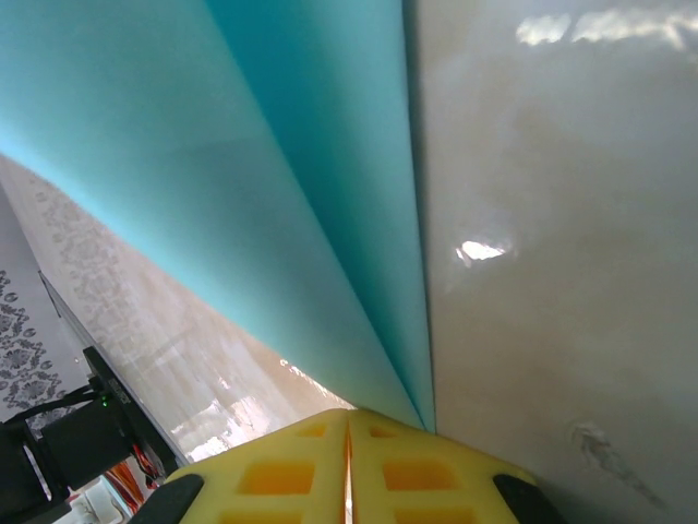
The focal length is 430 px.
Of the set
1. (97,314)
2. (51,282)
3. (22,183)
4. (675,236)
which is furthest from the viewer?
(51,282)

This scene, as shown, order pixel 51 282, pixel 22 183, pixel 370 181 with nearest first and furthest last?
pixel 370 181 → pixel 22 183 → pixel 51 282

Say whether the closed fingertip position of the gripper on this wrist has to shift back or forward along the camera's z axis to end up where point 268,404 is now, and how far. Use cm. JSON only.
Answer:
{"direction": "forward", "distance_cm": 3.7}

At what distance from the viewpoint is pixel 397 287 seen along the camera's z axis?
0.067 meters

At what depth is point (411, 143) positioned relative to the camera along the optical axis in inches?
2.14

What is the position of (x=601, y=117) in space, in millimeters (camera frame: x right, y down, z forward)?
(23, -14, 39)

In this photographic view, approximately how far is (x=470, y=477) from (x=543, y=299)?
0.030m

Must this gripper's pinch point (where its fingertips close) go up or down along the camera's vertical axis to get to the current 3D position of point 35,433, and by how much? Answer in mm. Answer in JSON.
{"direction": "down", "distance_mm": 100}

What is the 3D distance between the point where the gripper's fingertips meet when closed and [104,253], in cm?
18.6

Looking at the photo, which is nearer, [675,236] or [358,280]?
[675,236]

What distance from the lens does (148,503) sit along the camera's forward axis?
56 mm

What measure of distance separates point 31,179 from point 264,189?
32.7 cm

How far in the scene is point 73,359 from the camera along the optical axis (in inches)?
25.14

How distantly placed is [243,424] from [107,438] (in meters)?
0.284

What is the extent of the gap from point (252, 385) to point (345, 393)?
5.2 centimetres

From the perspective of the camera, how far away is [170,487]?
6.0 cm

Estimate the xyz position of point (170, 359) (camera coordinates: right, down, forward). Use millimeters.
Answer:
(-85, 44, 203)

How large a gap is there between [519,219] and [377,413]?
5.2cm

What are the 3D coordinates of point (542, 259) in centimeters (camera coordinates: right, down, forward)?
(2.2, -0.1, 4.8)

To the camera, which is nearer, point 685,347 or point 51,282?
point 685,347

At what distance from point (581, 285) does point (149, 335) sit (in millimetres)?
215

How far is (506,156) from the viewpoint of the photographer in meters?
0.047

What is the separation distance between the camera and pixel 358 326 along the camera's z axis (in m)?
0.078

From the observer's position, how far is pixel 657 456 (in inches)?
1.87

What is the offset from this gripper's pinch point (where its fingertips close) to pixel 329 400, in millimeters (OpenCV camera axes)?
(-5, -4, 6)

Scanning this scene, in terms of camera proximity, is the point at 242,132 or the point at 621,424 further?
the point at 242,132

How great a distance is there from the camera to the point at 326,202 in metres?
0.070
